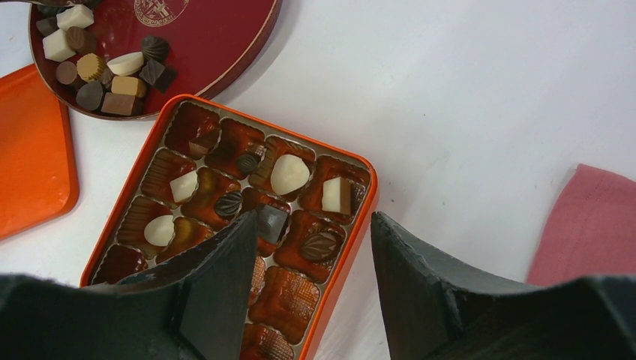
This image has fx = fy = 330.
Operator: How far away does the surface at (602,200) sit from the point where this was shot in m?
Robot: 0.229m
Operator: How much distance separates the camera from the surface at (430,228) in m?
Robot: 0.256m
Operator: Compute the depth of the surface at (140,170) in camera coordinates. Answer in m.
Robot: 0.261m
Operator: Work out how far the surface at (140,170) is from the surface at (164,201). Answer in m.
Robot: 0.031m
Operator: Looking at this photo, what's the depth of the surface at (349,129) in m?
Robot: 0.285m
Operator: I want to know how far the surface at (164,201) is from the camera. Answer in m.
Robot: 0.271m
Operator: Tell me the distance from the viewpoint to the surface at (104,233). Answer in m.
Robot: 0.252m
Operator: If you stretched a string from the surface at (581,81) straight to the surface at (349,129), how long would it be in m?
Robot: 0.184m
